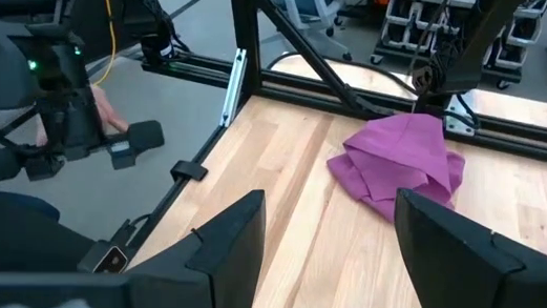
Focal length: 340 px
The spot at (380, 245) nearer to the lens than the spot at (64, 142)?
no

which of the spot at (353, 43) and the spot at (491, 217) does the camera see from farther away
The spot at (353, 43) lies farther out.

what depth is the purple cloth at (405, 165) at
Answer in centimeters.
About 49.0 centimetres from the camera.

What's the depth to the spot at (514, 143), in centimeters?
Its depth is about 57.8 centimetres.

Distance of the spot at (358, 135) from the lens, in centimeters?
54.9 centimetres or so.

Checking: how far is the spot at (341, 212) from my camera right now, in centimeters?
Looks like 51.8 centimetres.

